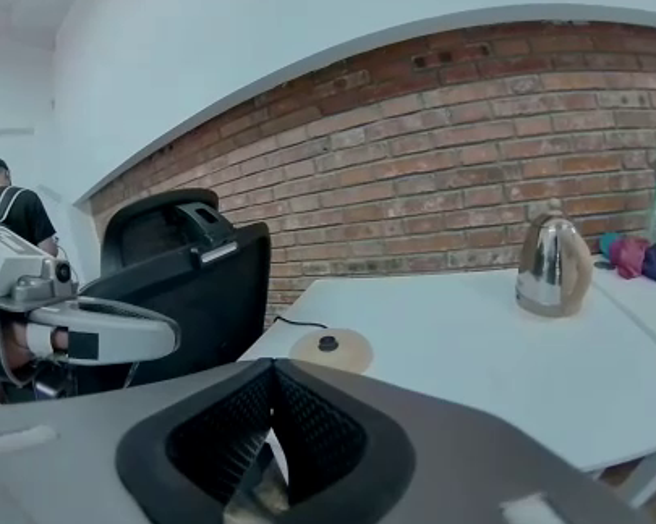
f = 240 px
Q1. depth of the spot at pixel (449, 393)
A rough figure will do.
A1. 35 centimetres.

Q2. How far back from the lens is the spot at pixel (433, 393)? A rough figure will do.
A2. 36 centimetres.

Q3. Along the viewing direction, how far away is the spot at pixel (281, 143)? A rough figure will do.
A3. 80 centimetres.

